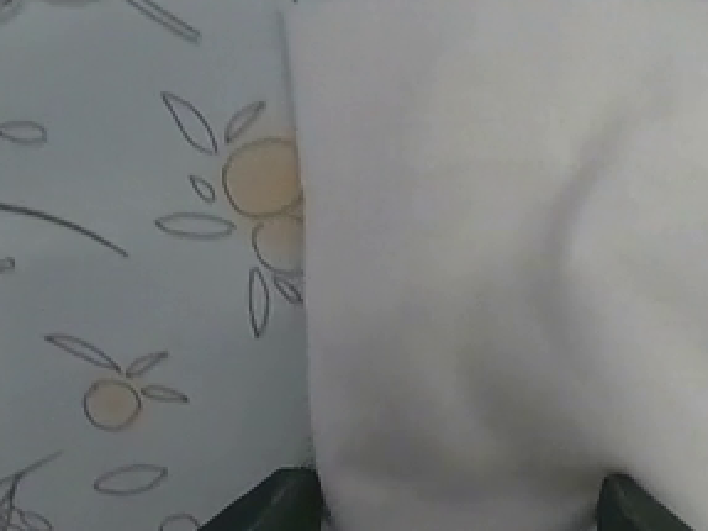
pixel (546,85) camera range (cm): 14.1
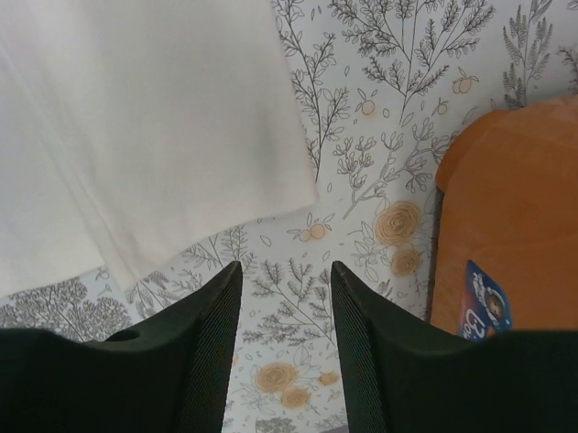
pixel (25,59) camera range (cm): 18.2
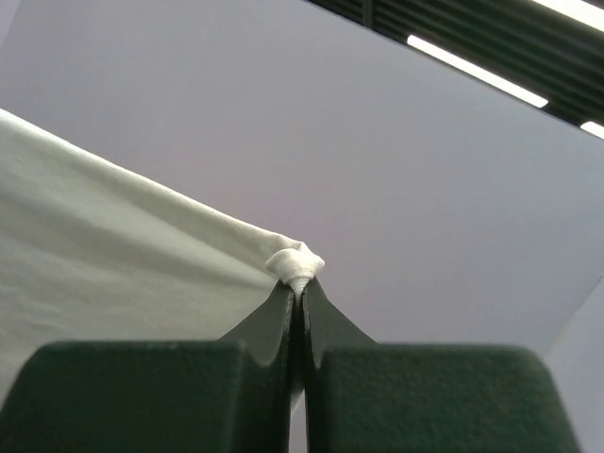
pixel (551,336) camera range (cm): 62.5
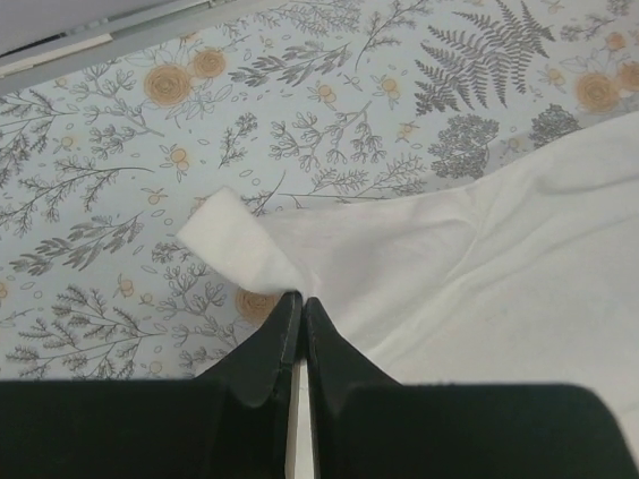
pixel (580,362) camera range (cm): 36.8
